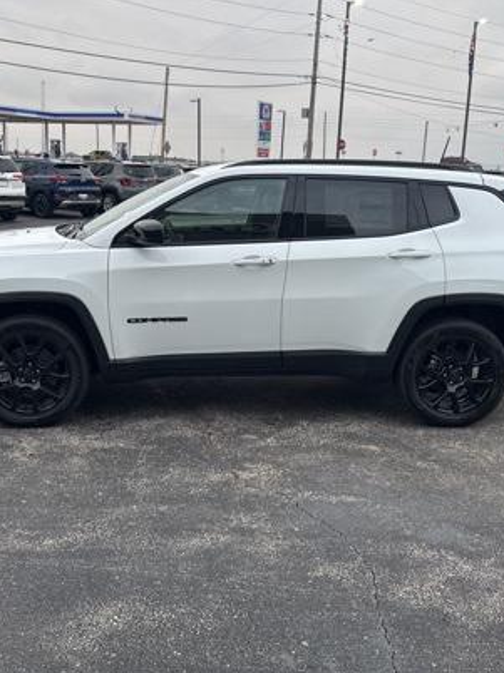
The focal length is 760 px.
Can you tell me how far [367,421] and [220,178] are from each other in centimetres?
204

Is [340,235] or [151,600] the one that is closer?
[151,600]

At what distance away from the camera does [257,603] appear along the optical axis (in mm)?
3237

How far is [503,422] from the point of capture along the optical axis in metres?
5.70

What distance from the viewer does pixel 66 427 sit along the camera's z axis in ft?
17.2

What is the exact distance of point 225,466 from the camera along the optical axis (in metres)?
4.65

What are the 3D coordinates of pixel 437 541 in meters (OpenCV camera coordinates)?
(0.92, 1.02, 3.83)

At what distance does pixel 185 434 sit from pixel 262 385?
1.35 metres

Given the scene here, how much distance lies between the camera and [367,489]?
14.4 feet

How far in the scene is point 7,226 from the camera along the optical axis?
19.0 m

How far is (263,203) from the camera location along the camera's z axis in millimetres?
5205

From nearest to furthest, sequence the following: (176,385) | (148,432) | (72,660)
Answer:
(72,660), (148,432), (176,385)

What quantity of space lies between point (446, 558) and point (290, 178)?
2736 mm

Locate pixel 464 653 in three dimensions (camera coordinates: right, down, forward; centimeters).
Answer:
(81, 122, 298)

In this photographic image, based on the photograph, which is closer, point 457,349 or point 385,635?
point 385,635

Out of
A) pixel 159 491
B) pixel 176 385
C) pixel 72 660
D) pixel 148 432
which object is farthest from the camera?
pixel 176 385

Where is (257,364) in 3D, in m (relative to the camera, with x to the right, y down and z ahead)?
(0.03, 0.19, 5.26)

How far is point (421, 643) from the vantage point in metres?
3.02

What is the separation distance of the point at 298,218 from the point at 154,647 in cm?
311

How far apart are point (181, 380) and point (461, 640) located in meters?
3.71

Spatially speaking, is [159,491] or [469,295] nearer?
[159,491]

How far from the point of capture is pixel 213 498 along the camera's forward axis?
421cm

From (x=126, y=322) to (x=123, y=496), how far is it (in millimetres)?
1314
